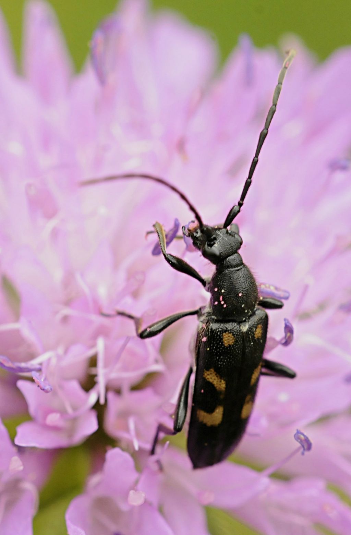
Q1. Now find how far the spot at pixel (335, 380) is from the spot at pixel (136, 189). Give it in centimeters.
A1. 1 cm.

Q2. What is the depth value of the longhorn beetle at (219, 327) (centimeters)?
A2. 4 cm.

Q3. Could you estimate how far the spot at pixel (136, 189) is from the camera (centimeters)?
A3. 4 cm.

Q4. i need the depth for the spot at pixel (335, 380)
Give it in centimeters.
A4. 4 cm.

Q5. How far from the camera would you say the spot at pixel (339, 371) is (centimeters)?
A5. 4 cm.

